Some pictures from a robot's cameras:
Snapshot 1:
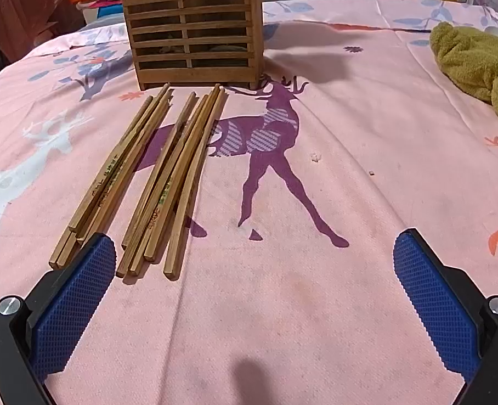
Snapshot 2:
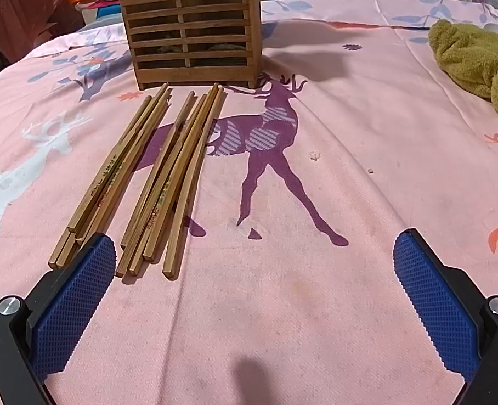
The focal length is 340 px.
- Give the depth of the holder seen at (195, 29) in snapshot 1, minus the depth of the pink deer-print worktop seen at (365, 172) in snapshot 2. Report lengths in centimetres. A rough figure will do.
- 8 cm
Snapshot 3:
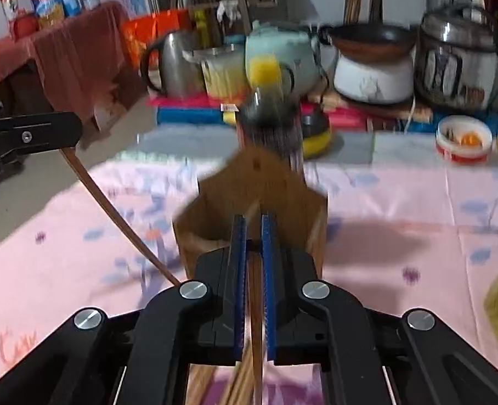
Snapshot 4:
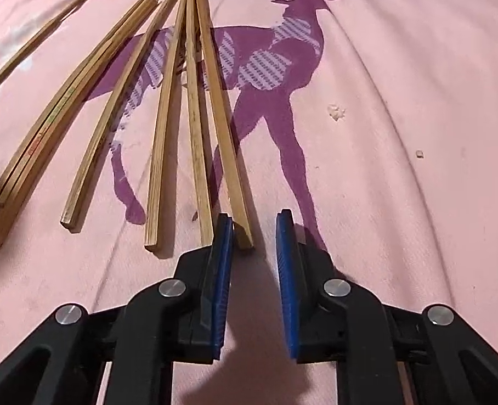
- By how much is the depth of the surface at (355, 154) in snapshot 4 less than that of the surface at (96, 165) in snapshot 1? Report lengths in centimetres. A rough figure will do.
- 13 cm
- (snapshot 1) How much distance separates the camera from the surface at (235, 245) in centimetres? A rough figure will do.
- roughly 20 cm
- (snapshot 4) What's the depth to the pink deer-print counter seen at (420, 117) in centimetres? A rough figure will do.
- roughly 14 cm
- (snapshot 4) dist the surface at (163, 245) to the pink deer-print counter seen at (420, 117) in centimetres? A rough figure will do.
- roughly 13 cm
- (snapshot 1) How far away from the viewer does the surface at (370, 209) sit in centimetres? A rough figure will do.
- roughly 20 cm
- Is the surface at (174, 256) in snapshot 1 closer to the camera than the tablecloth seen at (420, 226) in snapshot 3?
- yes
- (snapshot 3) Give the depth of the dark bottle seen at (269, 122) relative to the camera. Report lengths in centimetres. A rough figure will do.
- roughly 35 cm
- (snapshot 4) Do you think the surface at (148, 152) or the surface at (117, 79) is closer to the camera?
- the surface at (148, 152)
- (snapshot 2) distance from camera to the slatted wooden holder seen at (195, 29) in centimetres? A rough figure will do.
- roughly 31 cm
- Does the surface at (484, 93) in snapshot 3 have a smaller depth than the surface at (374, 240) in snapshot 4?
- no
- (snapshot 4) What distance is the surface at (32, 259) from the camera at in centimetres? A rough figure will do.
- roughly 13 cm
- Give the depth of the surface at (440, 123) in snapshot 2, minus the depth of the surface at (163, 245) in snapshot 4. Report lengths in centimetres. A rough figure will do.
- 13 cm
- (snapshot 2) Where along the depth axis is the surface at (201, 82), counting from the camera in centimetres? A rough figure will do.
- roughly 36 cm
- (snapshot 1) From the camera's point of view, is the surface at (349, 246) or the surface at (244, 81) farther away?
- the surface at (244, 81)
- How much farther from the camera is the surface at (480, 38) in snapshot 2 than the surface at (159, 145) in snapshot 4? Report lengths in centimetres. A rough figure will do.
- 13 cm
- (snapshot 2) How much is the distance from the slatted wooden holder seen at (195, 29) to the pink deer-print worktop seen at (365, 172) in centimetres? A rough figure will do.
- roughly 22 cm
